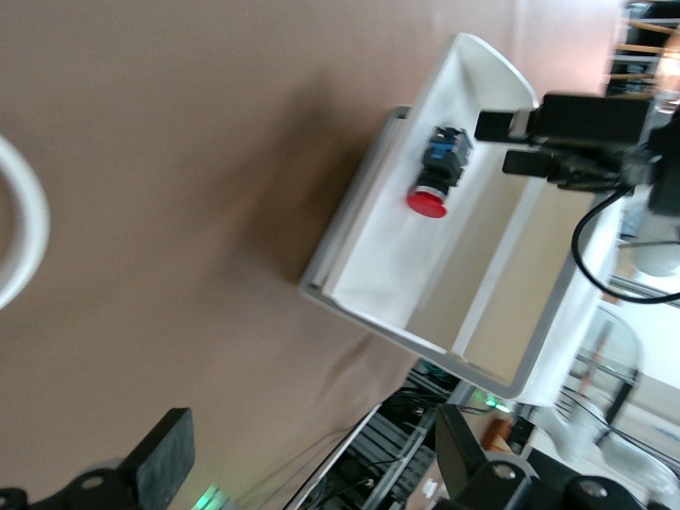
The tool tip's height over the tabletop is 10 inches.
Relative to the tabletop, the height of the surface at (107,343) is 0 inches.
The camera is 14 inches above the tabletop.
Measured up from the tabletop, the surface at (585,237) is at 11 inches.
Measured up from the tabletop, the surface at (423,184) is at 5 inches.
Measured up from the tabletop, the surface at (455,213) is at 6 inches.
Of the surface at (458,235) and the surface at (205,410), the surface at (458,235) is higher.
